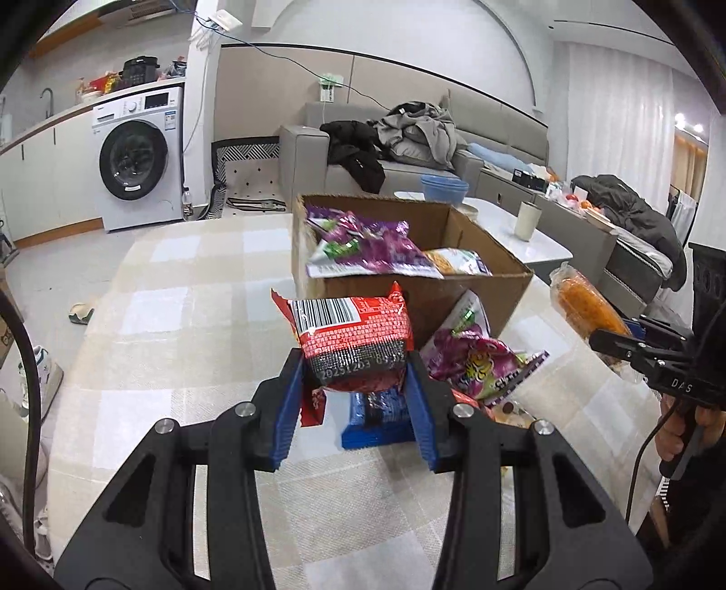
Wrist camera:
### Which is the far one, pixel (x=330, y=167) or the table at (x=181, y=317)? Reply in plain English.
Of pixel (x=330, y=167) and the table at (x=181, y=317), the camera is farther from pixel (x=330, y=167).

### Which object lies further away from the lens, pixel (x=122, y=292) or pixel (x=426, y=319)? Reply in plain English.
When pixel (x=122, y=292) and pixel (x=426, y=319) are compared by camera distance, the farther is pixel (x=122, y=292).

### From where this photo was taken, how far away is pixel (x=472, y=57), in inches? Reply in plain English.
The depth of pixel (x=472, y=57) is 91.0 inches.

### the depth at pixel (x=191, y=164), in inches? Reply in plain English.
The camera sees pixel (x=191, y=164) at a depth of 66.3 inches.

